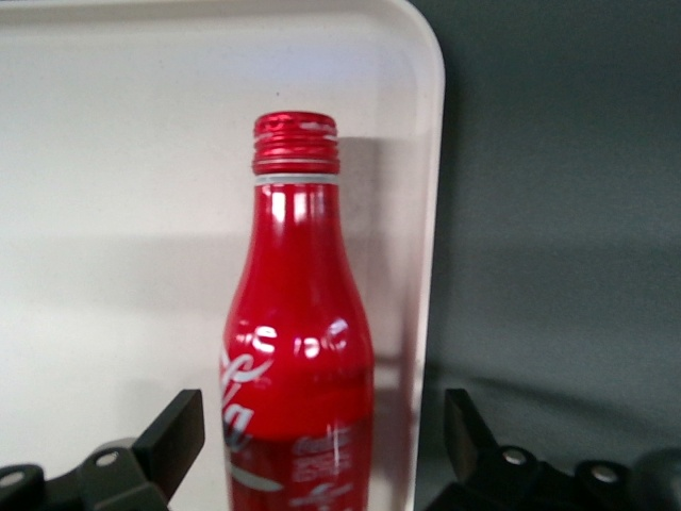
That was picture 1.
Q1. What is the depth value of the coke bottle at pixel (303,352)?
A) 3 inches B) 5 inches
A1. B

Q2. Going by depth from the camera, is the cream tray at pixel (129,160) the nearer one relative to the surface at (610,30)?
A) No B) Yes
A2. A

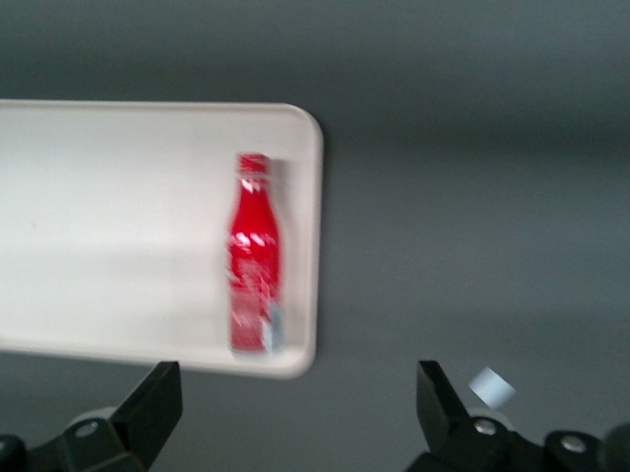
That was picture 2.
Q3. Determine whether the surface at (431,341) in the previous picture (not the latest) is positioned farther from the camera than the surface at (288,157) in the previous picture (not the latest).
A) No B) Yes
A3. B

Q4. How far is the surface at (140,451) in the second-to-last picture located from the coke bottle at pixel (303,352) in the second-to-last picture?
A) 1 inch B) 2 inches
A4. B

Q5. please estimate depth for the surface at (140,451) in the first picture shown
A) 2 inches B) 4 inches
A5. B

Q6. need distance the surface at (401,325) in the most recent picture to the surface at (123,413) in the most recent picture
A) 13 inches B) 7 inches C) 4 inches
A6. A

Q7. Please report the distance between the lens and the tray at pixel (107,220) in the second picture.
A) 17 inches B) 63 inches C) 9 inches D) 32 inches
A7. A

